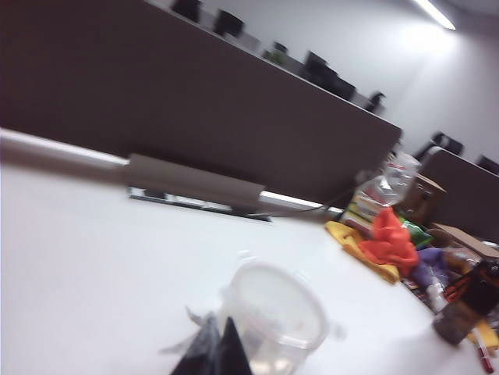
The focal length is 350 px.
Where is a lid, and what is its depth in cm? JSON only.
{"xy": [279, 306], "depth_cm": 55.1}
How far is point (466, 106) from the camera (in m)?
3.91
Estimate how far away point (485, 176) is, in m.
1.38
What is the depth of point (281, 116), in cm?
87.0
